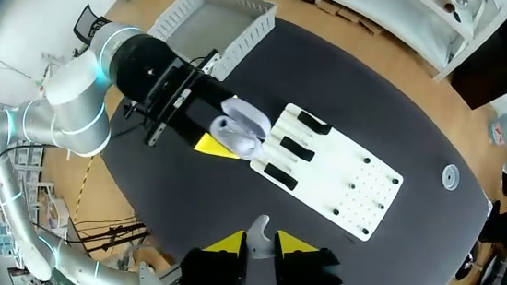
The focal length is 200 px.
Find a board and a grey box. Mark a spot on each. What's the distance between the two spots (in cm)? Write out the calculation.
Board: at (339, 190), depth: about 36.4 cm
Grey box: at (240, 2), depth: about 39.9 cm
Offset in the image plane: about 54.5 cm
Depth offset = 39.9 - 36.4 = 3.5 cm
Total distance = sqrt(offset in the image plane^2 + depth offset^2) = sqrt(54.5^2 + 3.5^2) = 54.6 cm
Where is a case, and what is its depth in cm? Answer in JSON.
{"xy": [241, 130], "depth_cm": 16.4}
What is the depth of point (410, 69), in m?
1.02
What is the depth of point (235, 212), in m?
0.40
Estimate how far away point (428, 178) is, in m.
0.33
